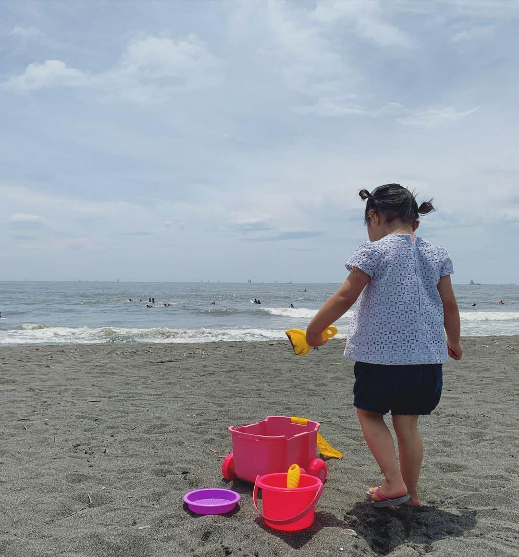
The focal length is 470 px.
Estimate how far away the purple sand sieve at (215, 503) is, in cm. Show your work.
Edge pixels: (183, 500), (240, 500)
True span: about 34.4 cm
Span in the image = 240 - 183 = 57 px
Depth = focal length * true span / span in the image = 470 * 34.4 / 57 = 283.6 cm
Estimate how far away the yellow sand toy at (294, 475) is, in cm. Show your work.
Edge pixels: (294, 464), (293, 488)
True span: about 14.0 cm
Span in the image = sqrt((294 - 293)^2 + (488 - 464)^2) = 24 px
Depth = focal length * true span / span in the image = 470 * 14.0 / 24 = 274.2 cm
